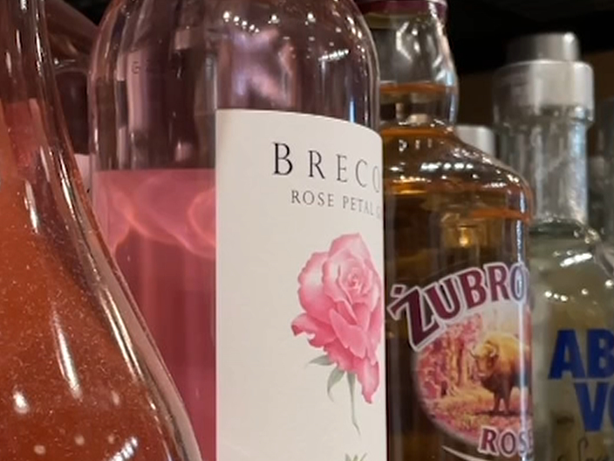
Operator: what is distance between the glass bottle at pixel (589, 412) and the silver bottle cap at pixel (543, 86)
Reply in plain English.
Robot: Best guess: 125mm.
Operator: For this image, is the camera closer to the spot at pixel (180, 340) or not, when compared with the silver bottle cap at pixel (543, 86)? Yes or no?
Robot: yes
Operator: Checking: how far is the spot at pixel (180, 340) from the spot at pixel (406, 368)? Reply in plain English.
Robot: Somewhere around 108mm.
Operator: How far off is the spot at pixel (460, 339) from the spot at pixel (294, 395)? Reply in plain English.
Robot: Approximately 107mm.
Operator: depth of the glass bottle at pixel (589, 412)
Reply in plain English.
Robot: Depth: 796mm.
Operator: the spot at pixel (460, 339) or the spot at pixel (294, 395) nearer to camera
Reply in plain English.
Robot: The spot at pixel (294, 395).
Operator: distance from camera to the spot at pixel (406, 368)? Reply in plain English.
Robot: About 680mm from the camera.
